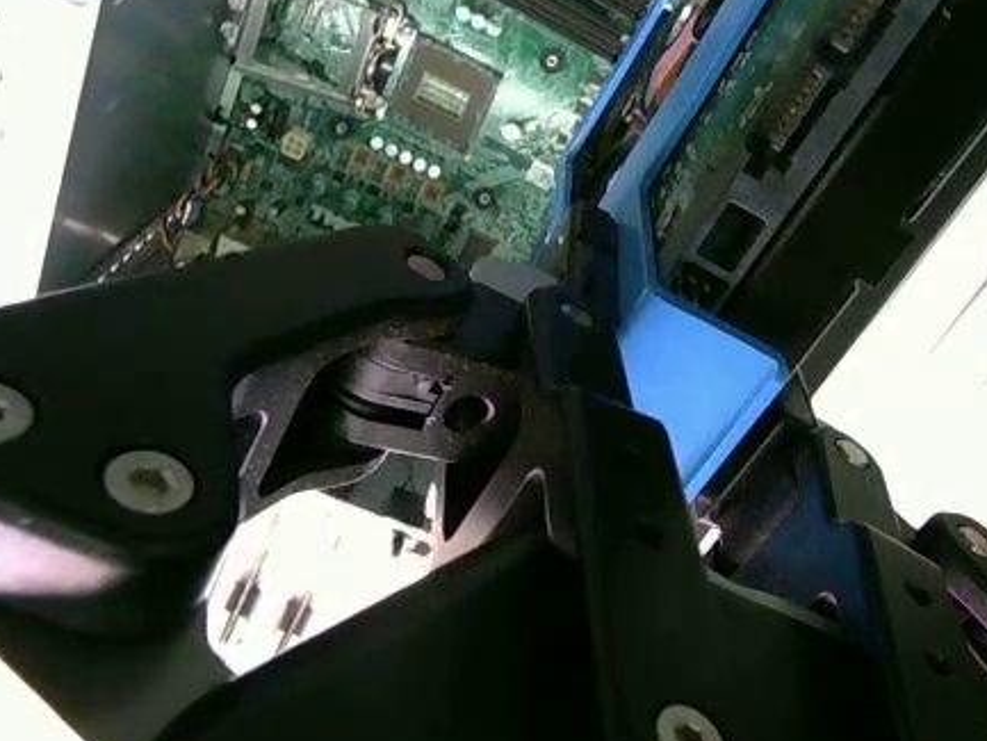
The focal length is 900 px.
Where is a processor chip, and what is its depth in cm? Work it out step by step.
Location: (443, 96)
Edges: (402, 74), (484, 114)
Apparent size = sqrt((484 - 402)^2 + (114 - 74)^2) = 91 px
True size ≈ 4.1 cm
Depth = focal length * true size / apparent size = 900 * 4.1 / 91 = 40.5 cm
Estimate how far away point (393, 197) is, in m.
0.445
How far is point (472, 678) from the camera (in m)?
0.070
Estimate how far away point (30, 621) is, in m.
0.065
